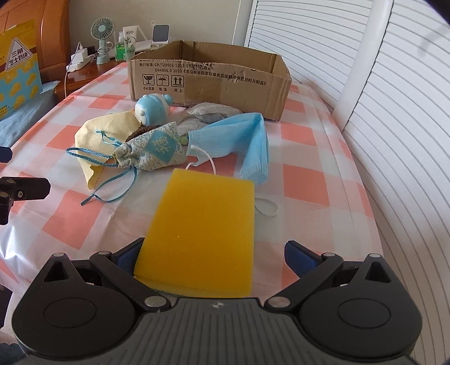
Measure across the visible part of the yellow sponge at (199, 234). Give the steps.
True size ≈ 6.7 cm
Opposite edges: (150, 226), (253, 244)
Size in pixels = sqrt((253 - 150)^2 + (244 - 226)^2) = 105 px
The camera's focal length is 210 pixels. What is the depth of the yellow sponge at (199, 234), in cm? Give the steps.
Distance = focal length * true size / size in pixels = 210 * 6.7 / 105 = 13.4 cm
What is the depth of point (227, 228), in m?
0.14
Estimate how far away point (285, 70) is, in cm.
29.0
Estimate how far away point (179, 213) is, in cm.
14.0
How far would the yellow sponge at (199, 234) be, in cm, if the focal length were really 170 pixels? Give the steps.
Distance = focal length * true size / size in pixels = 170 * 6.7 / 105 = 10.8 cm
